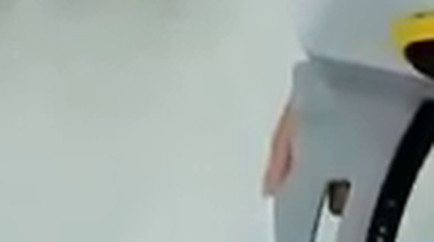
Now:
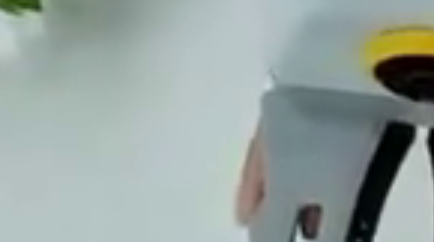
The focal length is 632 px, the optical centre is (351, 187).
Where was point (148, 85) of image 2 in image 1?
out of view
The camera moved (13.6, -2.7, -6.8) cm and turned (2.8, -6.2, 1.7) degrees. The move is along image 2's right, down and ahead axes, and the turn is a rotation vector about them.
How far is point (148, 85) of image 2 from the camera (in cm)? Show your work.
Same point in image 1: out of view, so can't triangulate
Depth by eye ≈ 53.9 cm
